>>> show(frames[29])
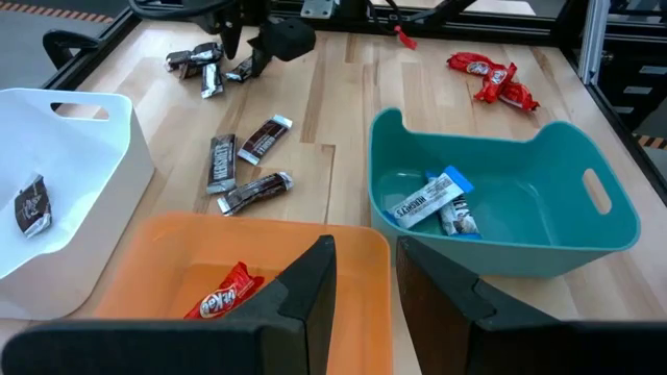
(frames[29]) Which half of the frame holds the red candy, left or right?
Right.
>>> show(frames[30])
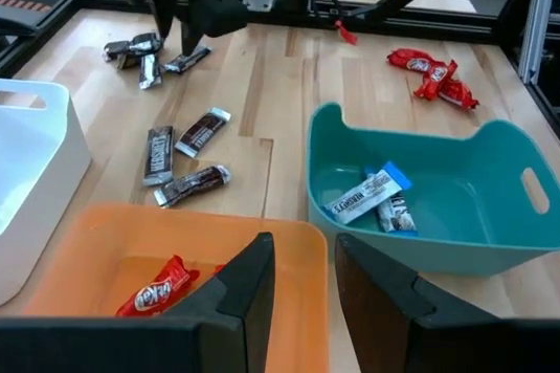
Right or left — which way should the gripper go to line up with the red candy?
Left.
